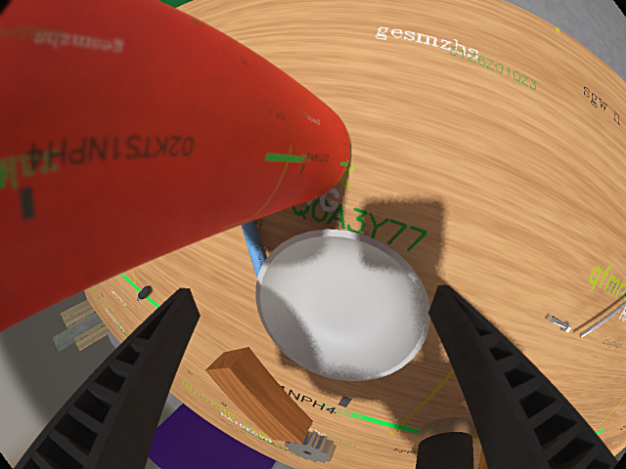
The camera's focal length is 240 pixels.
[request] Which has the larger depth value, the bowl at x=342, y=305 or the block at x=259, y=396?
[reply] The block
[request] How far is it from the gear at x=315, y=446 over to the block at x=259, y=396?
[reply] About 0.098 m
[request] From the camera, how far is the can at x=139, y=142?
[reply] About 0.018 m
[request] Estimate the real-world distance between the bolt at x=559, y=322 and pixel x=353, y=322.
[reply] About 0.136 m
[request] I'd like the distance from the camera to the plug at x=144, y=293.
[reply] About 0.210 m
